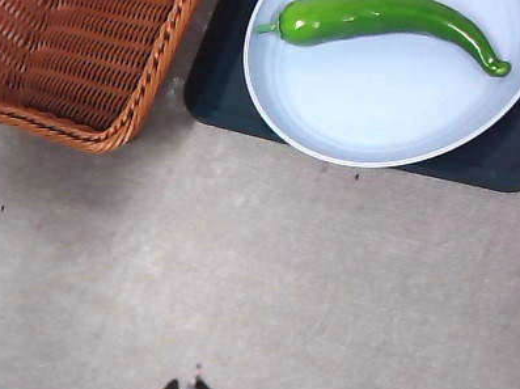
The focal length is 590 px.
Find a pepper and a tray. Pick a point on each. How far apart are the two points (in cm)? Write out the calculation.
Pepper: pixel (392, 17), depth ≈ 40.8 cm
Tray: pixel (503, 165), depth ≈ 38.8 cm
Gap in the image plane ≈ 12.4 cm
Depth gap = 40.8 - 38.8 = 2.0 cm
Total distance = √(gap in the image plane² + depth gap²) = √(12.4² + 2.0²) = 12.6 cm
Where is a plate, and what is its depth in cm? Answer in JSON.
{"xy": [411, 114], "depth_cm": 41.3}
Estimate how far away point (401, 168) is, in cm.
41.2
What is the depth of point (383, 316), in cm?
39.4
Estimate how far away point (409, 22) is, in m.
0.41
